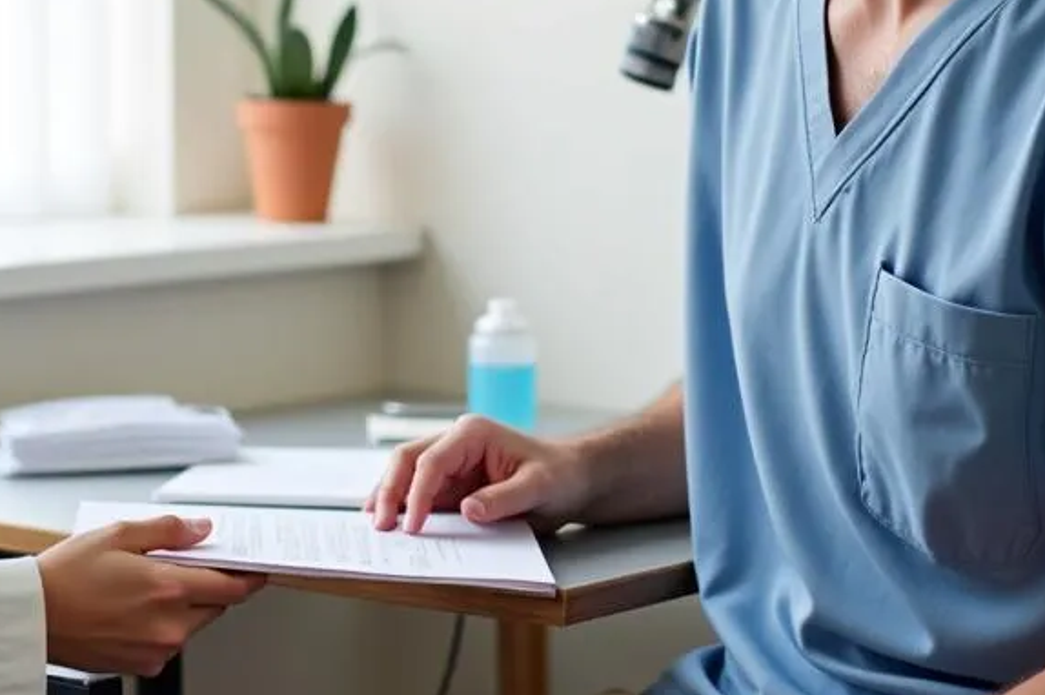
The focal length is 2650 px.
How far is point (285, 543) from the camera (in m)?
1.854
